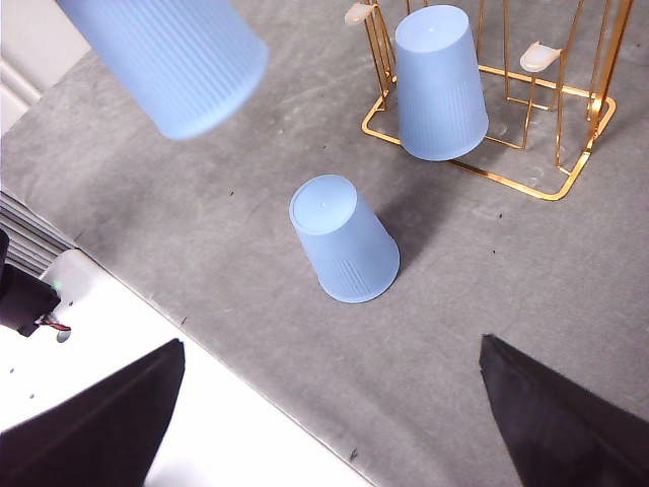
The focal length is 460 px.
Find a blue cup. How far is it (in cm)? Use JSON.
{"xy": [352, 254], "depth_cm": 36.8}
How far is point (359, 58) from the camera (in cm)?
58.7
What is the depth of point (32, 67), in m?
1.31
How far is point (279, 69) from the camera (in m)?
0.62
